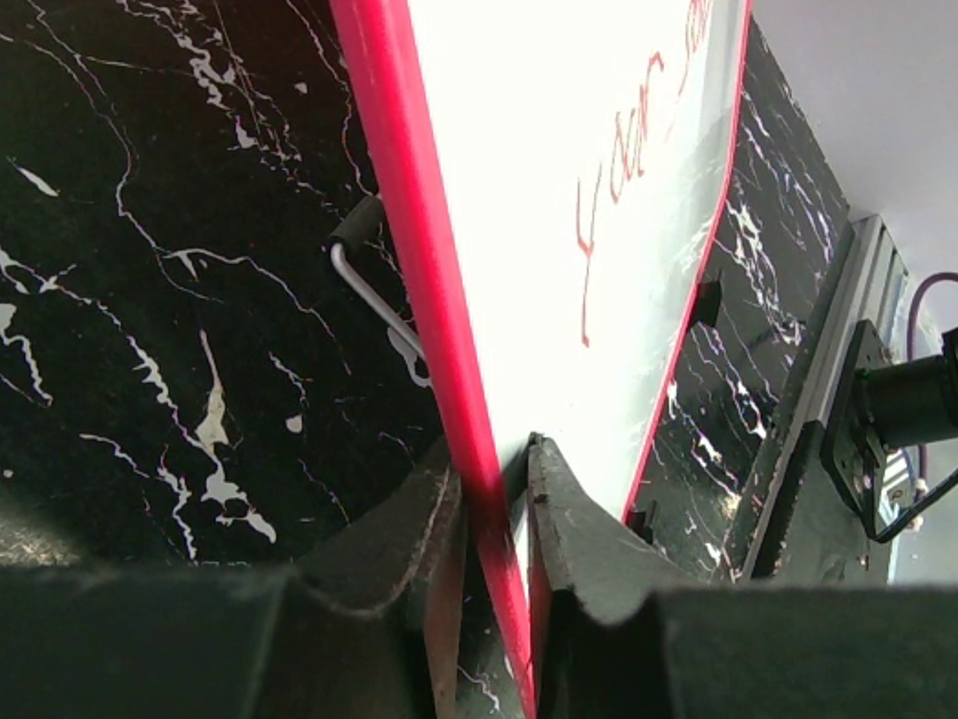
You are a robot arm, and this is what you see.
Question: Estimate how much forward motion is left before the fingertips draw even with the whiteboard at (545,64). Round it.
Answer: around 3 cm

